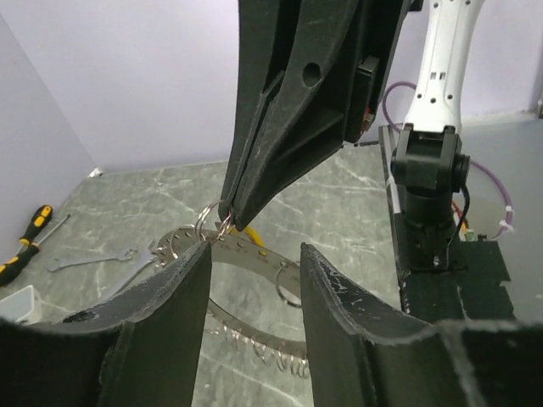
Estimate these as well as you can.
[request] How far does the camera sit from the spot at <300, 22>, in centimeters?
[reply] Roughly 14.5 centimeters.
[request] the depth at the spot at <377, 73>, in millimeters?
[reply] The depth is 180 millimeters.
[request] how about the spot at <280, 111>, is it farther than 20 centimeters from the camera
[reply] no
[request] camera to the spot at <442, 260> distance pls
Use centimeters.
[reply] 46.2 centimeters.
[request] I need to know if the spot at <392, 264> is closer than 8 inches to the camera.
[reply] no
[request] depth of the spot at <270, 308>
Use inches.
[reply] Somewhere near 19.0 inches.
